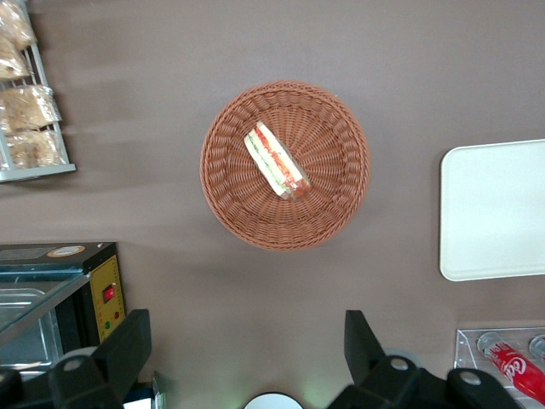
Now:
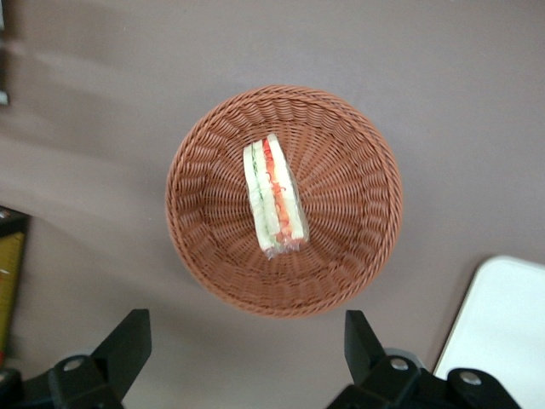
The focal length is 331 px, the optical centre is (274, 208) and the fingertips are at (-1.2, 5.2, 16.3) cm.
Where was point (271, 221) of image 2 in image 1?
[278, 175]
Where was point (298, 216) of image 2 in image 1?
[295, 167]
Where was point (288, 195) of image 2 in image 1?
[283, 156]
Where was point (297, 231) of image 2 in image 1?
[297, 175]
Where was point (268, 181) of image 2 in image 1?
[267, 152]
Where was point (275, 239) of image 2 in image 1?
[285, 185]
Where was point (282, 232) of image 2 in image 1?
[288, 180]
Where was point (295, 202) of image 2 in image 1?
[290, 159]
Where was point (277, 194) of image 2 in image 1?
[276, 158]
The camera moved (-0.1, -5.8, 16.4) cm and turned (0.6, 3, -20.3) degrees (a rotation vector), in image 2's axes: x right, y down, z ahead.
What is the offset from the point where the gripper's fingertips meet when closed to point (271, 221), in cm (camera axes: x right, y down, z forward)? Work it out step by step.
In image 1: (278, 175)
Lens distortion: small
With the camera's turn undone = (278, 175) rotated by (-0.6, -3, 20.3) degrees = (272, 179)
Parallax in y = 179 - 221 = -42 px
Pixels from centre = 179 - 208 = -29 px
Depth = (focal length * move down - pixels from centre * move ahead) / parallax = (331 * (-5.8) - (-29) * 16.4) / (-42) = (-1919.8 - (-475.6)) / (-42) = -1444.2 / (-42) = 34.4 cm
Right of the camera = (x - centre x) * depth / focal length = (271 - 274) * 34.4 / 331 = -0.3 cm
Down from the camera = (y - centre y) * depth / focal length = (221 - 208) * 34.4 / 331 = 1.4 cm
From the fingertips = (right, down, depth) - fingertips = (-0.3, 1.4, 34.4) - (-1.2, 5.2, 16.3) = (0.9, -3.8, 18.1) cm
Between the fingers? no
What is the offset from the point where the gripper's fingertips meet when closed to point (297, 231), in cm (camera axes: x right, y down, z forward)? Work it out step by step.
In image 1: (297, 175)
Lens distortion: small
With the camera's turn undone = (297, 175) rotated by (-0.6, -3, 20.3) degrees = (289, 185)
Parallax in y = 185 - 231 = -46 px
Pixels from centre = 185 - 208 = -23 px
Depth = (focal length * move down - pixels from centre * move ahead) / parallax = (331 * (-5.8) - (-23) * 16.4) / (-46) = (-1919.8 - (-377.2)) / (-46) = -1542.6 / (-46) = 33.5 cm
Right of the camera = (x - centre x) * depth / focal length = (297 - 274) * 33.5 / 331 = 2.3 cm
Down from the camera = (y - centre y) * depth / focal length = (231 - 208) * 33.5 / 331 = 2.3 cm
From the fingertips = (right, down, depth) - fingertips = (2.3, 2.3, 33.5) - (-1.2, 5.2, 16.3) = (3.5, -2.9, 17.2) cm
Between the fingers? no
